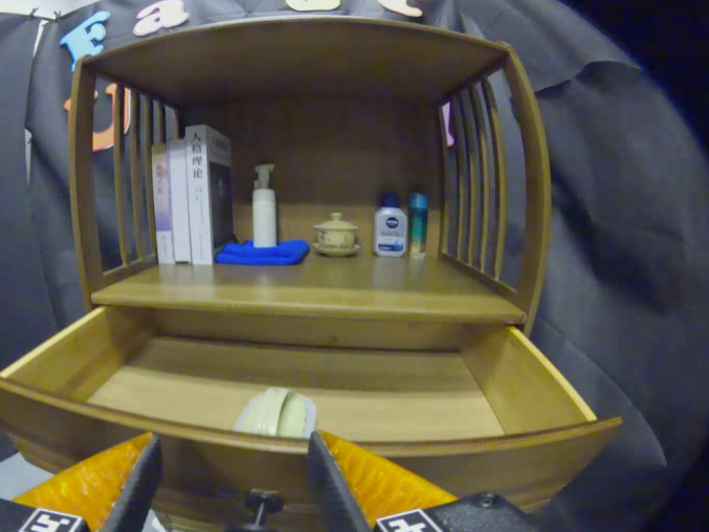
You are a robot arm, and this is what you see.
**i need the depth for the blue cloth seen at <262, 253>
I need it in centimeters.**
Roughly 53.5 cm.

**Give me the direct distance from the countertop stand books seen at <191, 194> to the lidded cup seen at <335, 235>. I need it in centimeters.**
Roughly 26.1 cm.

**Of the countertop stand books seen at <191, 194> and the lidded cup seen at <335, 235>, is the latter farther from the camera?**
Yes.

**What is the distance between the camera and the white pump bottle seen at <264, 206>? I need it in centimeters.**
Roughly 61.0 cm.

**Estimate how far from the lens the surface at <368, 307> is. I need it in centimeters.**
Roughly 34.4 cm.

